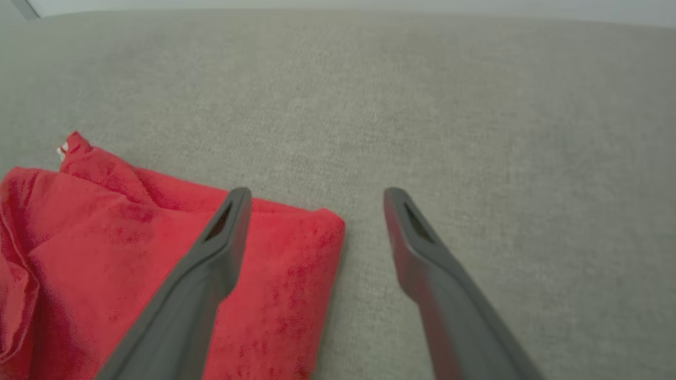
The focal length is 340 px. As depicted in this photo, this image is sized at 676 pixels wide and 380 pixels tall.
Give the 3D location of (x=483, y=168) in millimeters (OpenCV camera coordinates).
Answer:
(94, -14, 224)

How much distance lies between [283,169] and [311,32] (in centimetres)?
20.4

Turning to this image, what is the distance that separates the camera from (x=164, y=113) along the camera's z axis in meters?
0.28

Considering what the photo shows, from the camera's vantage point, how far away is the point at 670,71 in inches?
10.95

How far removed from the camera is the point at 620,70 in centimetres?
28.2

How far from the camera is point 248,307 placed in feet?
0.53

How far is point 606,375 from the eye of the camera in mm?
156

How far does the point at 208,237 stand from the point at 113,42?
44.2 centimetres

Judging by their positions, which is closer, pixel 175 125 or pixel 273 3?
pixel 175 125

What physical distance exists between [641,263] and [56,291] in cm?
30.6

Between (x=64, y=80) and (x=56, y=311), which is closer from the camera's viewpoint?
(x=56, y=311)

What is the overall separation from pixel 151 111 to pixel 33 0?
0.87 meters

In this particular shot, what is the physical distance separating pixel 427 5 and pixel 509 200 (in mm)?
428

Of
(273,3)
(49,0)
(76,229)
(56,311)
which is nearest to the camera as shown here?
(56,311)

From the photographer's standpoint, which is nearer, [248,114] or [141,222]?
[141,222]

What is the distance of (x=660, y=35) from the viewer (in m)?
0.32

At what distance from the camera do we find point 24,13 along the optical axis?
763mm

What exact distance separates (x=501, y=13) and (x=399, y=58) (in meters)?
0.30

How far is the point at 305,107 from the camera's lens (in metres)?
0.28

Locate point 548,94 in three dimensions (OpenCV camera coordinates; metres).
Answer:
(0.162, -0.073, 0.265)

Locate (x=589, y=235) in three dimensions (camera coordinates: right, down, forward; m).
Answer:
(0.138, 0.025, 0.193)

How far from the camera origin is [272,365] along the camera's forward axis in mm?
150

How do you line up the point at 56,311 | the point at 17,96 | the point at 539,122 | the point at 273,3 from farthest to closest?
the point at 273,3 → the point at 17,96 → the point at 539,122 → the point at 56,311
